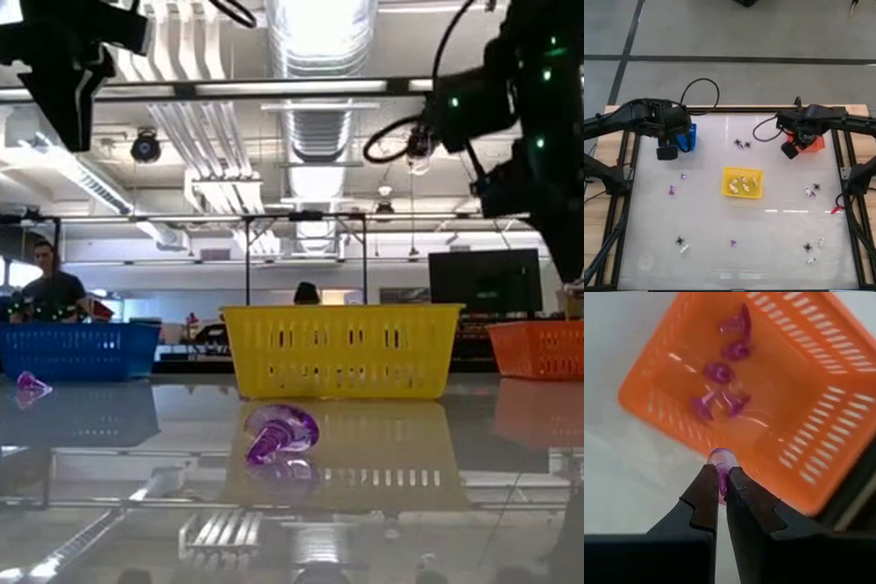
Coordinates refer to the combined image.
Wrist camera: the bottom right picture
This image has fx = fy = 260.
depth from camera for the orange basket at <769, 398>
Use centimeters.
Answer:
Depth: 21.5 cm.
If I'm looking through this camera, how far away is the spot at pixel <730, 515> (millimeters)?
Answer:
The depth is 94 mm.
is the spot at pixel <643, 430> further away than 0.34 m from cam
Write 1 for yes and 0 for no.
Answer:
0
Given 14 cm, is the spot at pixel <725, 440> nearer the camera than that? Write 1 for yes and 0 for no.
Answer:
0
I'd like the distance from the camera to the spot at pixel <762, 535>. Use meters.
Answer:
The depth is 0.066 m.
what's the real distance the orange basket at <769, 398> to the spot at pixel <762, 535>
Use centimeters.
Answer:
Around 16.0 cm.
